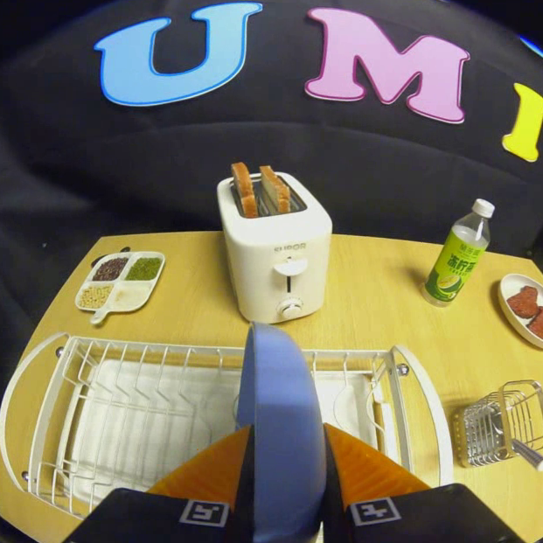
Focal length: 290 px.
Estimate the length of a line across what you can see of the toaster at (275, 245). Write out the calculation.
Actual span ~ 11.4 cm
Opposite edges: (227, 254), (330, 237)
Apparent span = sqrt((330 - 227)**2 + (254 - 237)**2) = 104 px
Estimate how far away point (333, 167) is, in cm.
49.1
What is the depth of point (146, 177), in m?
0.459
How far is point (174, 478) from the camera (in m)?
0.085
